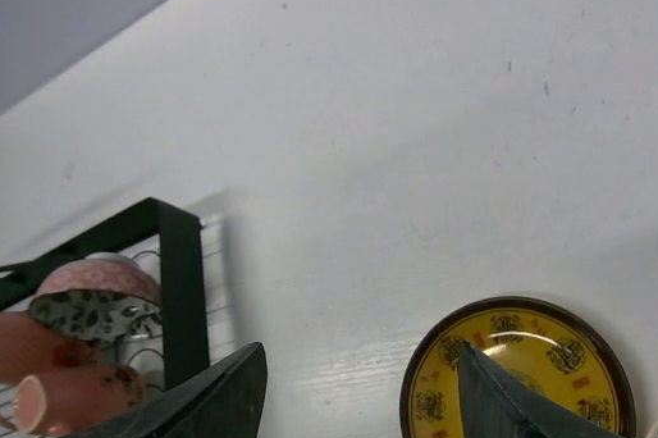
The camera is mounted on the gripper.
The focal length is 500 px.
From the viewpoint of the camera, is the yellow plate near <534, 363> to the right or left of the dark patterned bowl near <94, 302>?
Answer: Right
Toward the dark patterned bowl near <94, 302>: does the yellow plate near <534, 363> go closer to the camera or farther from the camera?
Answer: Farther
